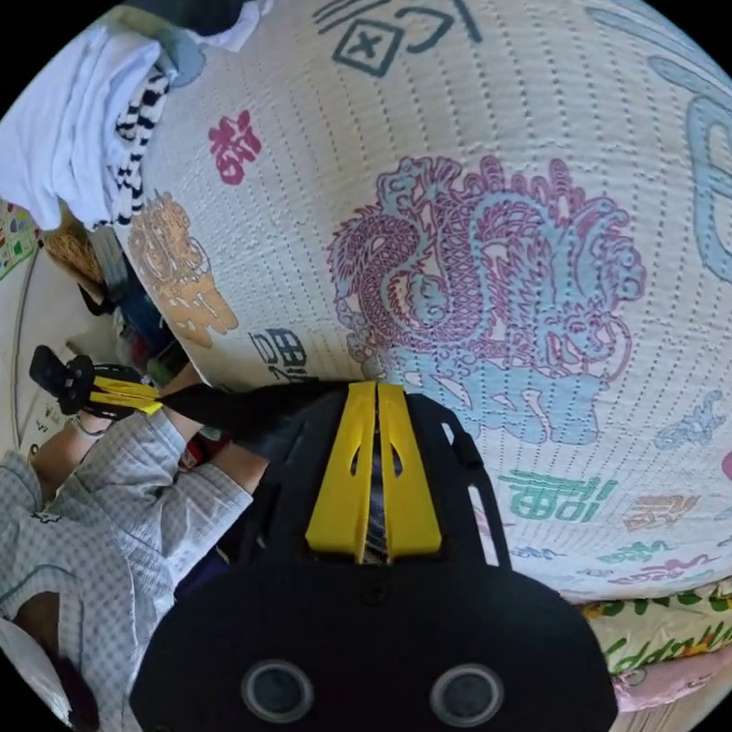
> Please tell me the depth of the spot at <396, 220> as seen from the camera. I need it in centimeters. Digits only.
10.4
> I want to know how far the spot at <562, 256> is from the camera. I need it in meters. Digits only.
0.080
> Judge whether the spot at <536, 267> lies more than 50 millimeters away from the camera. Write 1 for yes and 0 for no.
1
